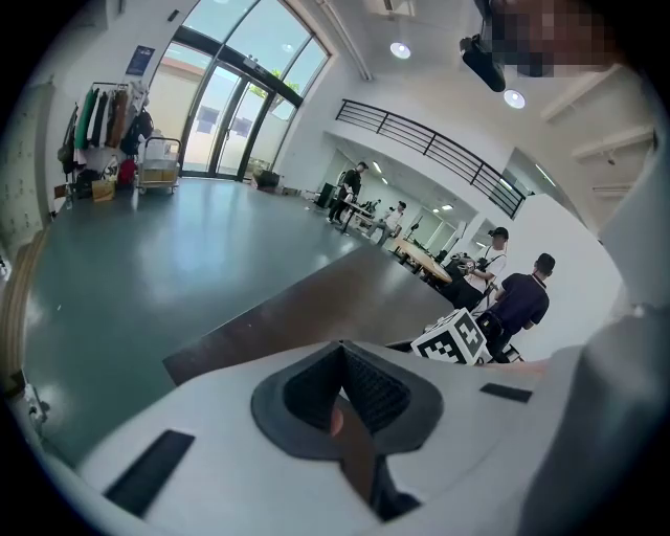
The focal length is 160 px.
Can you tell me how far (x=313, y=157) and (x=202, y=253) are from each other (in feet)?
16.464

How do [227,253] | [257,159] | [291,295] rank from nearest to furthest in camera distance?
[291,295]
[227,253]
[257,159]

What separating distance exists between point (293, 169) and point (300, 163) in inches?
12.85

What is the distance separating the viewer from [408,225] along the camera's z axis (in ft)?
22.048

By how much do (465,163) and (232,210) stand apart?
552.9 cm

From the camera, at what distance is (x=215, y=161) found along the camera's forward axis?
2.628 m

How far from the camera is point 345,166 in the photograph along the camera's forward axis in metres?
6.731

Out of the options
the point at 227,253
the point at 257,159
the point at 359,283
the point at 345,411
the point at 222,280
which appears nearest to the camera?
the point at 345,411

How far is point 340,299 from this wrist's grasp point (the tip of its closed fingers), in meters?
0.380

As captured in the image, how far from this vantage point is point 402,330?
0.511 meters

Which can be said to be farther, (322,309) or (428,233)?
(428,233)

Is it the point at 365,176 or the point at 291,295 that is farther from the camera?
the point at 365,176

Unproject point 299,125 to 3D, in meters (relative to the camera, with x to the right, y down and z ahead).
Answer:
(-1.038, -3.900, 3.465)

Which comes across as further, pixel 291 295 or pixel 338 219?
pixel 338 219

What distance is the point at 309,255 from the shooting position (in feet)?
7.477

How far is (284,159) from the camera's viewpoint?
3.920m

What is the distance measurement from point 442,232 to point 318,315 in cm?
770.3

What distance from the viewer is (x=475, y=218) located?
3350 mm

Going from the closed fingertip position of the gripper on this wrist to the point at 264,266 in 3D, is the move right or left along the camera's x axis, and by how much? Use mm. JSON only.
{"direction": "left", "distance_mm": 814}

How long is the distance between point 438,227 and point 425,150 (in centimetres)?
380.3

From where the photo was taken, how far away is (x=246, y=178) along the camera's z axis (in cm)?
364.5

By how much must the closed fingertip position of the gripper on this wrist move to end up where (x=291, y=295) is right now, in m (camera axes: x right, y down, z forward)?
(-0.127, 0.026, 0.288)

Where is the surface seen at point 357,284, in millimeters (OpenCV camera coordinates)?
(79, 74, 607)

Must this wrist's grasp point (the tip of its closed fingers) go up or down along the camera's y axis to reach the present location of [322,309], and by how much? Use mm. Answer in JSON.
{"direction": "down", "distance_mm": 67}

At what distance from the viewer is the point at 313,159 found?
15.928 ft

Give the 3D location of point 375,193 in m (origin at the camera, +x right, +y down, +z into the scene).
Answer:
(1.767, -3.368, 6.872)

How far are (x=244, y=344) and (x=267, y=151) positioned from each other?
5.030 metres
